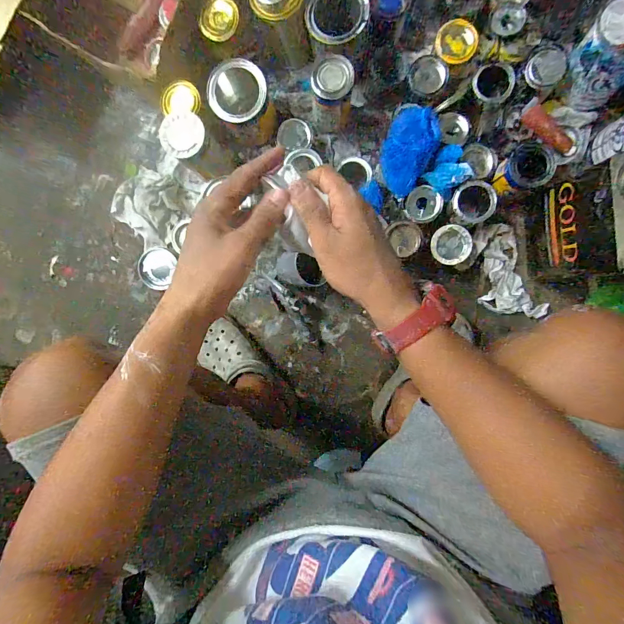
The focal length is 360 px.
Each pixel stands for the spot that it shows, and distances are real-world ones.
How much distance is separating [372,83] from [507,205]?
34.3 centimetres

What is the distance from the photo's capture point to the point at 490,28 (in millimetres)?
649

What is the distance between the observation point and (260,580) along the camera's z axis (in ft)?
1.14

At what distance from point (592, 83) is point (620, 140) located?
10.6 cm

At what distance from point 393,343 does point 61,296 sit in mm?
840

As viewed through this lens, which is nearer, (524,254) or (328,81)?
(328,81)

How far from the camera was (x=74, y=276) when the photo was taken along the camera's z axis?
839 millimetres

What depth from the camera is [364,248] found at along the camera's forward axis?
0.997 feet

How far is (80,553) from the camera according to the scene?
0.27m

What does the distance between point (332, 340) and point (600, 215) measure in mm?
494

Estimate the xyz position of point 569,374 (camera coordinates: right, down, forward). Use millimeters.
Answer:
(419, 102, 588)

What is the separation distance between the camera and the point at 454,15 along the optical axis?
64.8cm

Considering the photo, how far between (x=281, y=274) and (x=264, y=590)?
1.820ft

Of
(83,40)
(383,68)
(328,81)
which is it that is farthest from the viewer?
(83,40)

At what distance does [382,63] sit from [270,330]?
569 mm

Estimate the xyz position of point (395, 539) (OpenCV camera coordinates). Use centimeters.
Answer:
(8.3, 22.6, 36.0)

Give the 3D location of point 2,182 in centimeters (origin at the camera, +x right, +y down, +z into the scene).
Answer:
(-71.0, -29.7, 82.9)

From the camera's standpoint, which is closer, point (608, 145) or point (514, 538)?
point (514, 538)

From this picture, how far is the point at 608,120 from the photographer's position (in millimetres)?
657

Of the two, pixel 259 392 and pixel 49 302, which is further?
pixel 49 302

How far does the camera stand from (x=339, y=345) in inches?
30.69

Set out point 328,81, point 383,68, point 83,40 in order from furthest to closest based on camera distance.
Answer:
point 83,40
point 383,68
point 328,81

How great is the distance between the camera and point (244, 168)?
13.14 inches
